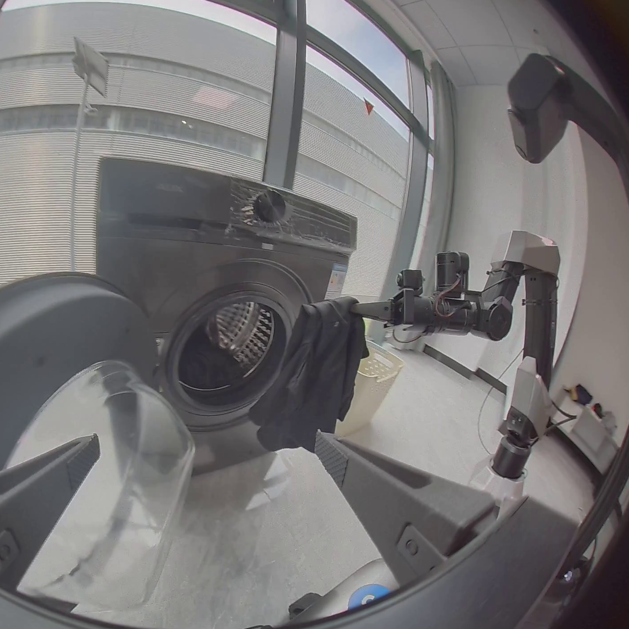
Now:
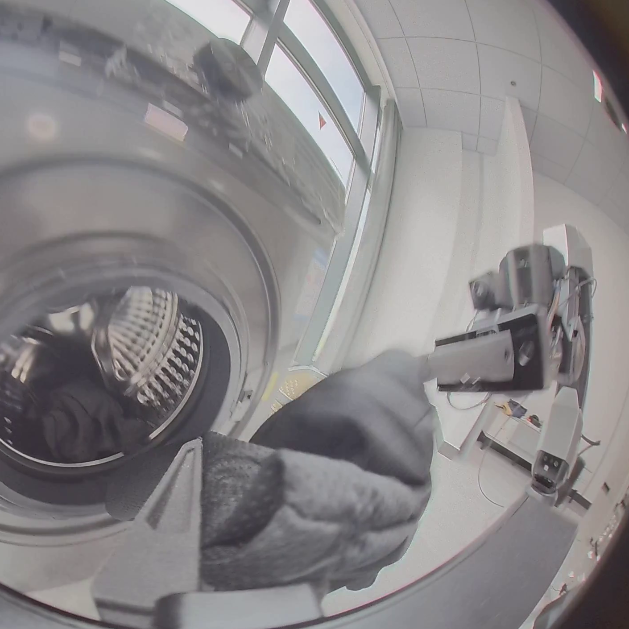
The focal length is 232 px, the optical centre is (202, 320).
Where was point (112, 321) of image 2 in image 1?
[218, 317]
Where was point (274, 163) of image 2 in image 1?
[296, 237]
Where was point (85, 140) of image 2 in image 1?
[221, 259]
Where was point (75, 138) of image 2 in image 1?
[218, 259]
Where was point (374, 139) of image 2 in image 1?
[426, 104]
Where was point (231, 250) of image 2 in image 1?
[280, 281]
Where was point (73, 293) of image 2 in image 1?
[221, 308]
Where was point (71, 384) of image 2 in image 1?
[201, 348]
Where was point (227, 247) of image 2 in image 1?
[277, 280]
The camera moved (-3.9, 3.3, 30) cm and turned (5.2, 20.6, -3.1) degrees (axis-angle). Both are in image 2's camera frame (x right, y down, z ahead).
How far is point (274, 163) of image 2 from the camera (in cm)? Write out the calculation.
Same point in image 1: (296, 237)
Lens distortion: too large to triangulate
Depth: about 19.3 cm
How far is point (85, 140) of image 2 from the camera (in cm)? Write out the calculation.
Same point in image 1: (221, 259)
Lens distortion: too large to triangulate
Depth: about 10.8 cm
